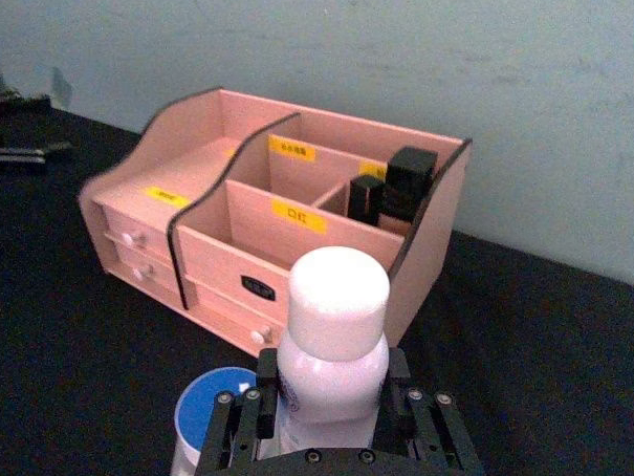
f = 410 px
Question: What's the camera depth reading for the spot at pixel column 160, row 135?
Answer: 40.2 cm

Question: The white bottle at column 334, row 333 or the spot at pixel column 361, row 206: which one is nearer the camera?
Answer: the white bottle at column 334, row 333

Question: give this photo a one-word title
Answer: Organizer

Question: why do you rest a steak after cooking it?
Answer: So it keeps its juices

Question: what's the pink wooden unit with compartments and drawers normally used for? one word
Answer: Storage

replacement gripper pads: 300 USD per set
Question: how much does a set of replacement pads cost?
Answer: 300 USD

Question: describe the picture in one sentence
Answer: A gripper holds a white bottle in front of a pink wooden organizer with yellow labels and small drawers, on a black surface against a pale wall.

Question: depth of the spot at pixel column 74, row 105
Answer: 77.8 cm

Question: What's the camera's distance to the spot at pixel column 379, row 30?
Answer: 41.9 cm

